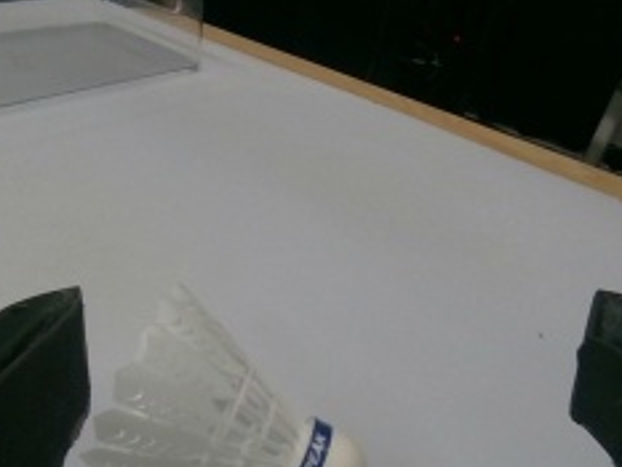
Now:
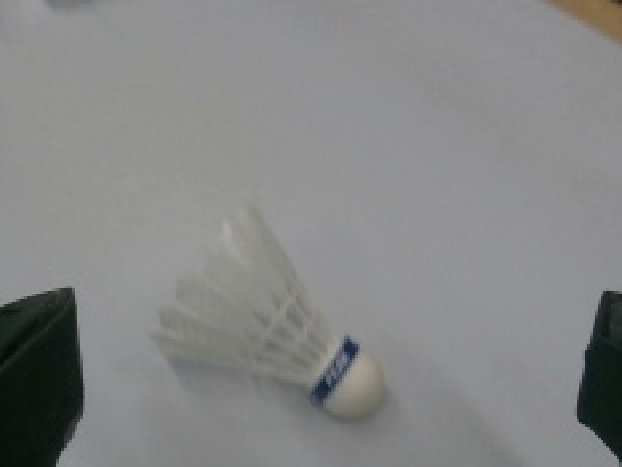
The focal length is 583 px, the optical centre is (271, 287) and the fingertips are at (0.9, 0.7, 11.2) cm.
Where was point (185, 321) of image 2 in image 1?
[128, 426]
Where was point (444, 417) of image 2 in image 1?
out of view
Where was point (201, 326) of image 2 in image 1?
[148, 429]
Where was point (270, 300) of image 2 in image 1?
[226, 382]
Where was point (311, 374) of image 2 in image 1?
[286, 466]
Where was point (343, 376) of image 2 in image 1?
[323, 462]
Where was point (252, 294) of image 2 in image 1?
[204, 378]
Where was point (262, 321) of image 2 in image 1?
[221, 409]
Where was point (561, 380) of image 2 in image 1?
[522, 438]
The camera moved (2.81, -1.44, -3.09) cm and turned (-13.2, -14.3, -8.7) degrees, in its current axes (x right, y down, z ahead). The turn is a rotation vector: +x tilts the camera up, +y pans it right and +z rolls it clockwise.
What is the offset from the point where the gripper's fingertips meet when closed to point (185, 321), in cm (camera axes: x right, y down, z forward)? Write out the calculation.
Same point in image 1: (128, 426)
Lens distortion: small
Without the rotation = (128, 426) rotated by (13.2, 14.3, 8.7) degrees = (270, 276)
Shift in x = 270 - 185 = 85 px
Pixels from centre = 270 - 271 = -1 px
Depth = (focal length × move right - pixels from centre × move ahead) / shift = (583 × 2.81 - (-1) × (-3.09)) / 85 = (1638.23 - 3.09) / 85 = 1635.14 / 85 = 19.2 cm
Right of the camera = (x - centre x) × depth / focal length = (185 - 271) × 19.2 / 583 = -2.8 cm
Down from the camera = (y - centre y) × depth / focal length = (321 - 287) × 19.2 / 583 = 1.1 cm
From the fingertips = (right, down, depth) - fingertips = (-2.8, 1.1, 19.2) - (0.9, 0.7, 11.2) = (-3.7, 0.4, 8.0) cm
Would the fingertips close on that exact spot? no
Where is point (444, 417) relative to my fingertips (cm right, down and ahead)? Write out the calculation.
Same point in image 1: out of view, so can't triangulate
Depth by eye ≈ 21.9 cm
Right of the camera = (x - centre x) × depth / focal length = (444 - 271) × 21.9 / 583 = 6.5 cm
Down from the camera = (y - centre y) × depth / focal length = (417 - 287) × 21.9 / 583 = 4.9 cm
From the fingertips = (right, down, depth) - fingertips = (6.5, 4.9, 21.9) - (0.9, 0.7, 11.2) = (5.6, 4.2, 10.7) cm
Would the fingertips close on that exact spot? no
